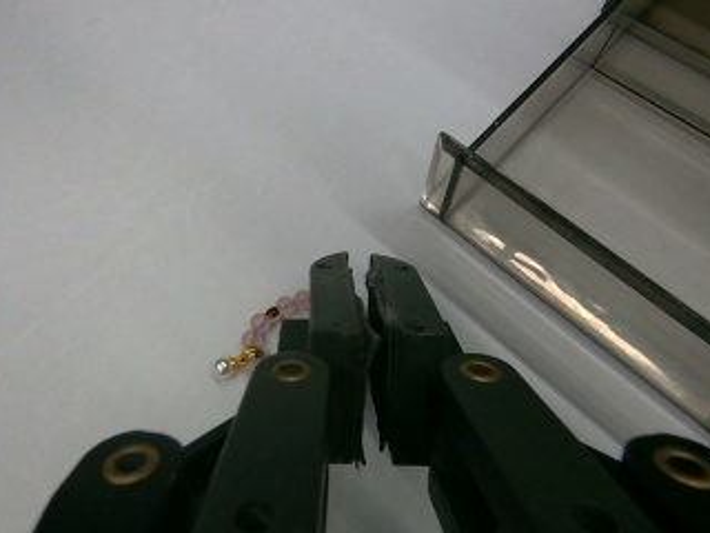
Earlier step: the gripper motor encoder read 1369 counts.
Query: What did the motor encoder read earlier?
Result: 1369 counts
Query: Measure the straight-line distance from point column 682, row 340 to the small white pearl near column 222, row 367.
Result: It comes to 10.4 cm.
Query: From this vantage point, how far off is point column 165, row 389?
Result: Close to 10.7 cm.
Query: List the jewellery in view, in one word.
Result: Bracelet
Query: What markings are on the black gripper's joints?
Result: The joints have round, brass-coloured rings.
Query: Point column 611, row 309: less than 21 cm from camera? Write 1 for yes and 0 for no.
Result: 1
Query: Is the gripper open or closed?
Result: The gripper is nearly closed, with a narrow gap between its fingers.
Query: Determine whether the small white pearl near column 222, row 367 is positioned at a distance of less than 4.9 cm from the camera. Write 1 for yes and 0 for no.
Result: 0
